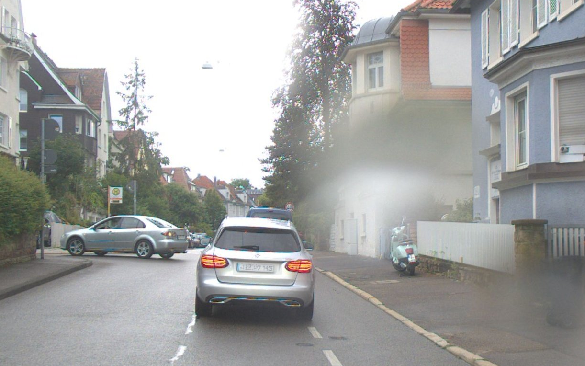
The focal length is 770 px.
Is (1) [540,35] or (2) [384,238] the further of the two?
(2) [384,238]

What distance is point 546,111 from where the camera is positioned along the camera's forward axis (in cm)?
1537

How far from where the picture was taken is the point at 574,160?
15127 mm

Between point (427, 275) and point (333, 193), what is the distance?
2172 centimetres

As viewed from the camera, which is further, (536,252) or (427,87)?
(427,87)

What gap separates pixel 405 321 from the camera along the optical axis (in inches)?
462

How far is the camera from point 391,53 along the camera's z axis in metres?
31.9

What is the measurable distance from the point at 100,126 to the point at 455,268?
61.8 m

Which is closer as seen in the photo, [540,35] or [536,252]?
[536,252]

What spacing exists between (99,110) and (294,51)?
38.0m

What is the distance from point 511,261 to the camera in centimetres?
1456

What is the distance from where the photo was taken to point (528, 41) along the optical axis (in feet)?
60.9

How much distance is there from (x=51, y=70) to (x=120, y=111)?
9.17 meters

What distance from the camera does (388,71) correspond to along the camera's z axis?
31.9 metres

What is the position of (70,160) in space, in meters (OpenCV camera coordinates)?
(-12.60, -1.23, 44.35)

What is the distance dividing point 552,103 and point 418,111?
1362 cm

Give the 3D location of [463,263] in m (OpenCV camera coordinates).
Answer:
(4.03, 1.79, 18.00)

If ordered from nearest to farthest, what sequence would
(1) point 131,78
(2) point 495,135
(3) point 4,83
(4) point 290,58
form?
1. (2) point 495,135
2. (4) point 290,58
3. (3) point 4,83
4. (1) point 131,78

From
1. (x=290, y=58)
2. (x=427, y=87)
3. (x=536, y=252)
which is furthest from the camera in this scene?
(x=290, y=58)

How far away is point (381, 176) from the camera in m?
28.6

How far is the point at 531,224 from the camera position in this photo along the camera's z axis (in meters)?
13.5

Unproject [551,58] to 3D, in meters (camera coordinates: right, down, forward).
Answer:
(5.16, -2.36, 15.35)

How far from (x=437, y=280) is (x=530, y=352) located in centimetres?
871
